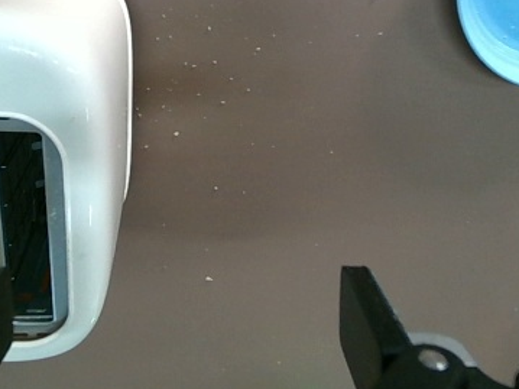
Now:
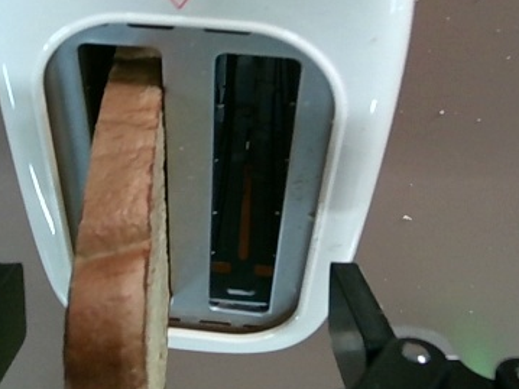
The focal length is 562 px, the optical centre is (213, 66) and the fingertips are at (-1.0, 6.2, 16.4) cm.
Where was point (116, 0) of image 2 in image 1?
out of view
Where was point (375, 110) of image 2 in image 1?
[87, 160]
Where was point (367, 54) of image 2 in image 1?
[71, 126]
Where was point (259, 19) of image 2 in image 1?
[11, 110]
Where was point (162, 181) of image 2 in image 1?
out of view
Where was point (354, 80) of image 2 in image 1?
[67, 141]
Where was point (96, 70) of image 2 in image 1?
out of view
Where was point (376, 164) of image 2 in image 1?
[104, 198]
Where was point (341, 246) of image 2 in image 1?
[87, 256]
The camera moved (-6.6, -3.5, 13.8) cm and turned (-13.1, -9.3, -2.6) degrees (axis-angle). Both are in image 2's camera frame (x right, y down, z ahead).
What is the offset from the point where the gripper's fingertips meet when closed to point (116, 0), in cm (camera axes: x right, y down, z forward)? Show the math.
Match in image 1: out of view, so can't triangulate
Estimated depth ≈ 15.0 cm
Right of the camera = (x − centre x) × depth / focal length = (116 − 213) × 15.0 / 562 = -2.6 cm
Down from the camera = (y − centre y) × depth / focal length = (0 − 66) × 15.0 / 562 = -1.8 cm
From the fingertips = (right, down, depth) − fingertips = (-2.6, -1.8, 15.0) − (-1.0, 6.2, 16.4) = (-1.6, -8.0, -1.4) cm
Would the fingertips close on that exact spot? no
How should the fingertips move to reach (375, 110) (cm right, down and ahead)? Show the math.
Match in image 1: (87, 160)
Lens distortion: small
Without the rotation = (87, 160) rotated by (13.1, 9.3, 2.6) degrees = (180, 26)
Shift in x = 180 − 375 = -195 px
Pixels from centre = 180 − 213 = -33 px
Depth = (focal length × move right − pixels from centre × move ahead) / shift = (562 × (-6.6) − (-33) × 13.8) / (-195) = (-3709.2 − (-455.4)) / (-195) = -3253.8 / (-195) = 16.7 cm
Right of the camera = (x − centre x) × depth / focal length = (375 − 213) × 16.7 / 562 = 4.8 cm
Down from the camera = (y − centre y) × depth / focal length = (110 − 66) × 16.7 / 562 = 1.3 cm
From the fingertips = (right, down, depth) − fingertips = (4.8, 1.3, 16.7) − (-1.0, 6.2, 16.4) = (5.8, -4.9, 0.3) cm
Would the fingertips close on that exact spot? no
